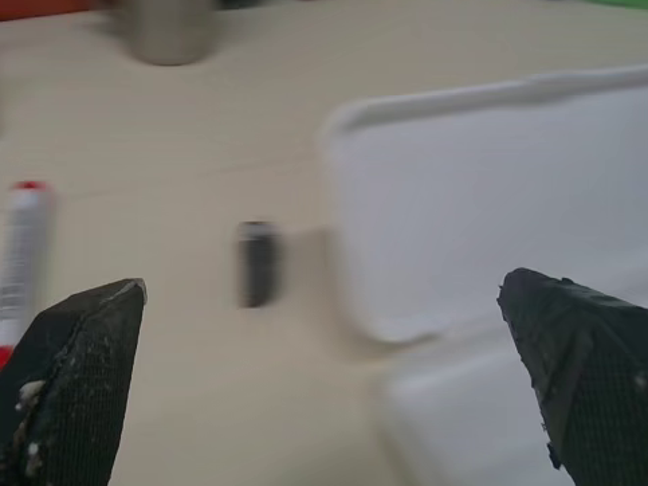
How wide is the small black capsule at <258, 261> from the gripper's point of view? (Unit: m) 0.016 meters
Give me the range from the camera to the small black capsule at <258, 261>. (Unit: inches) 8.6 inches
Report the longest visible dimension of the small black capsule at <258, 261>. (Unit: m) 0.037 meters
